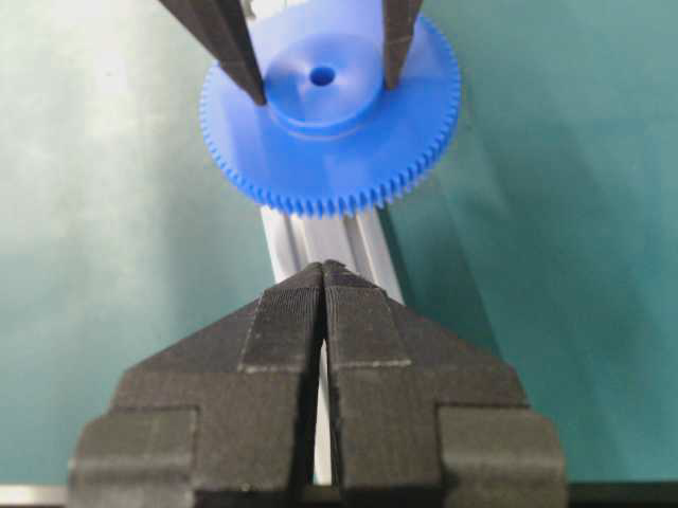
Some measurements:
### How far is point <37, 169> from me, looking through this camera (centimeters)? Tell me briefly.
In this image, the depth of point <37, 169> is roughly 41.4 cm.

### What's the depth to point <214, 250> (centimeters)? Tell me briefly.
The camera sees point <214, 250> at a depth of 38.3 cm.

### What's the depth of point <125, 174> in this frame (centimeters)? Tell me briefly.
The camera sees point <125, 174> at a depth of 40.9 cm.

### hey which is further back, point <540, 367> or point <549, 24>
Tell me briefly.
Ranking point <540, 367> and point <549, 24> by depth, the farther comes out as point <549, 24>.

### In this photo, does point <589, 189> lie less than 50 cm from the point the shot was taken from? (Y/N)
Y

